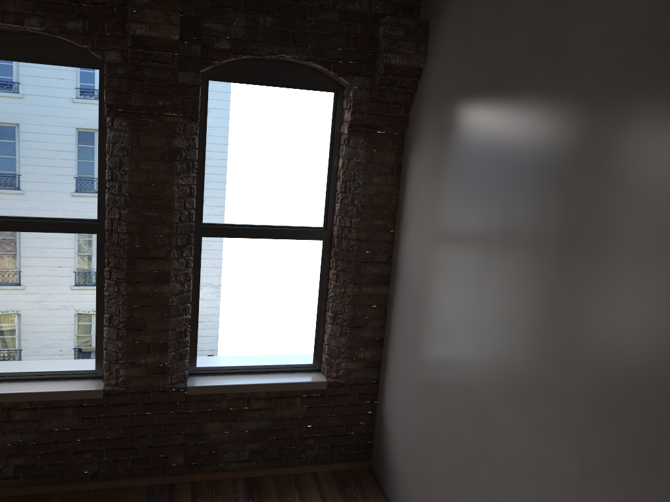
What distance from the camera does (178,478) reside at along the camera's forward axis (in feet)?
12.8

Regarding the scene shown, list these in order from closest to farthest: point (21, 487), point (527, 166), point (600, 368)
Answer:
point (600, 368) → point (527, 166) → point (21, 487)

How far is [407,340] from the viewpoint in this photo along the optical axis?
3696mm

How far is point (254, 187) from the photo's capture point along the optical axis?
12.7 feet

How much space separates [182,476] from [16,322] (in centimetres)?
148

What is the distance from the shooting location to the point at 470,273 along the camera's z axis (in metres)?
2.94

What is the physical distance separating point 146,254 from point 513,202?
2.22 m

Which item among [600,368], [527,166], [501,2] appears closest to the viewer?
[600,368]

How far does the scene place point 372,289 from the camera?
13.1ft

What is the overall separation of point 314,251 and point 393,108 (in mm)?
1112

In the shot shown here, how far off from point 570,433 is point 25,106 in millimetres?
3341

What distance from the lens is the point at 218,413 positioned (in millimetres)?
3899

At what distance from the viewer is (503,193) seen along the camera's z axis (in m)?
2.66

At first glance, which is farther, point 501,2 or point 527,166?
point 501,2

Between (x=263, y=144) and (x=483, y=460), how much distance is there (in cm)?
229

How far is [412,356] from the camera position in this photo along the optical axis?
360cm

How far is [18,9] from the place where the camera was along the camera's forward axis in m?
3.12

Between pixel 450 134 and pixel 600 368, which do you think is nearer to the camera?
pixel 600 368

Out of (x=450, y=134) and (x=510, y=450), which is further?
(x=450, y=134)

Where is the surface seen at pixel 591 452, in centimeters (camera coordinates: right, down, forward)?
(90, 81, 205)

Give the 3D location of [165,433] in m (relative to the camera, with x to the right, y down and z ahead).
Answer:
(-1.13, 1.39, 3.84)

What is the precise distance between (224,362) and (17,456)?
1.37 meters

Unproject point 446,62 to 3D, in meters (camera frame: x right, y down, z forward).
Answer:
(0.63, -0.92, 3.29)
